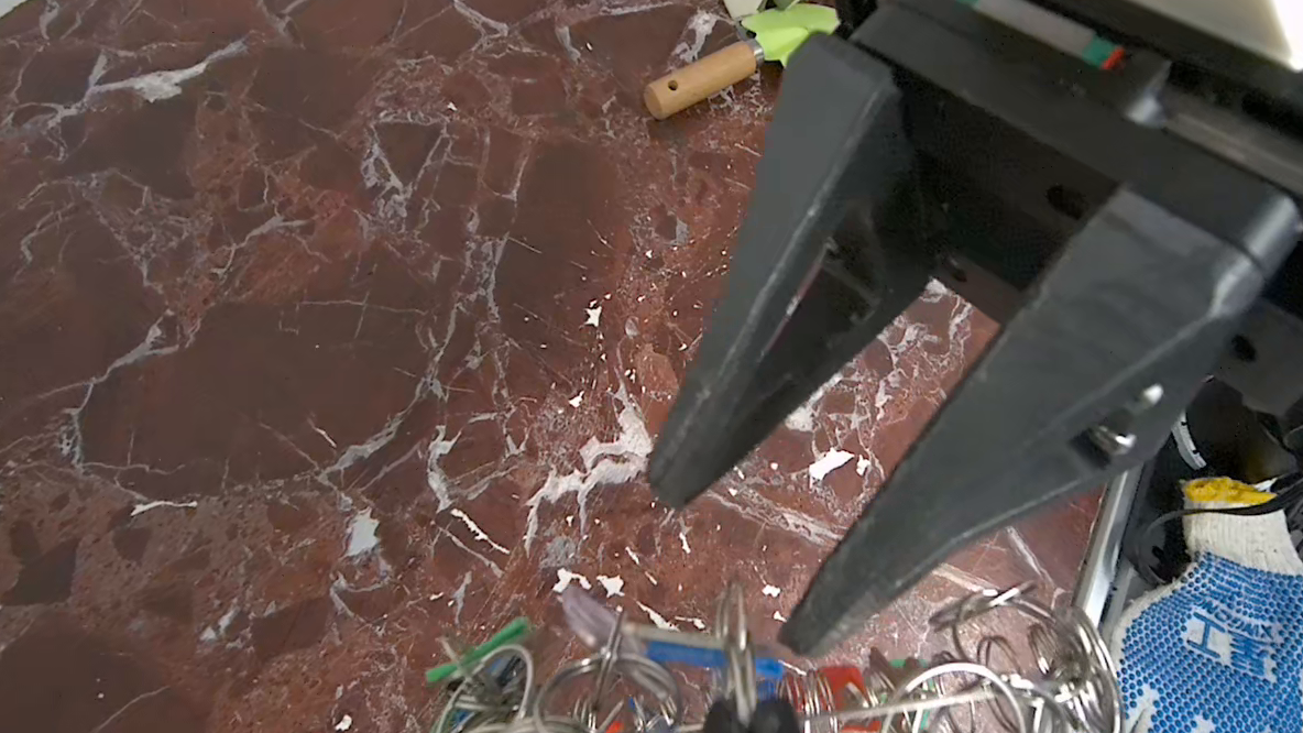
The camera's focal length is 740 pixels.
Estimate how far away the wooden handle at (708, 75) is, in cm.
52.3
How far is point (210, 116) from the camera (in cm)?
44.4
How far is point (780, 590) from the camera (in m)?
0.389
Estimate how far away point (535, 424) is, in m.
0.402
